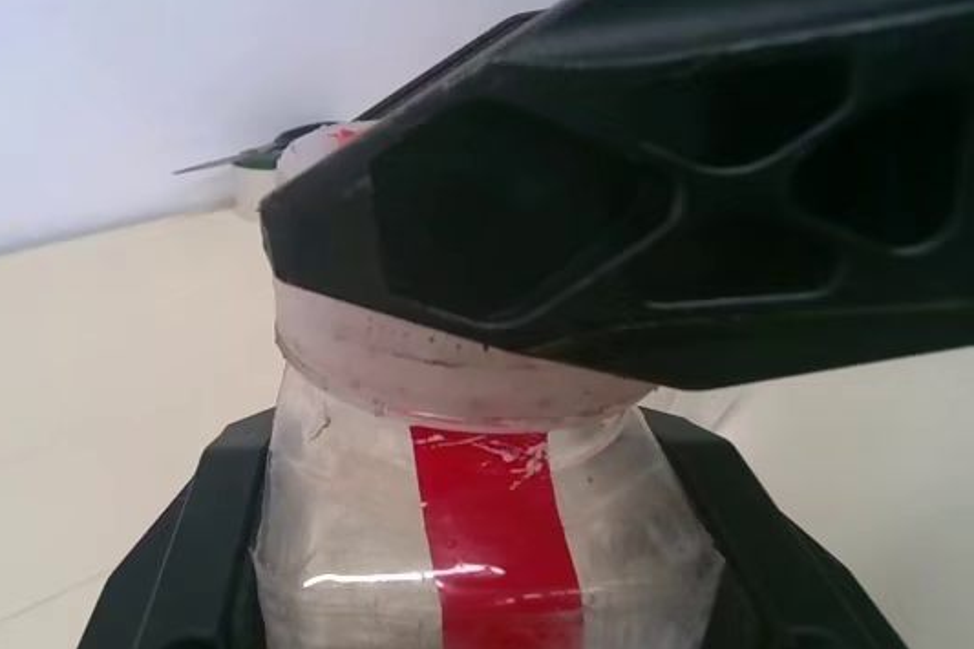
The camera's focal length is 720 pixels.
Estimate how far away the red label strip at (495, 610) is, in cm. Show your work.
Real span ≈ 1.1 cm
Edges: (443, 616), (579, 602)
Span in pixels = √((579 - 443)² + (616 - 602)²) = 137 px
Depth = focal length × real span / span in pixels = 720 × 1.1 / 137 = 5.8 cm
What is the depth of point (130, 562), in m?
0.07
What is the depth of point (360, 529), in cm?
6.1
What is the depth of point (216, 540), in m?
0.07
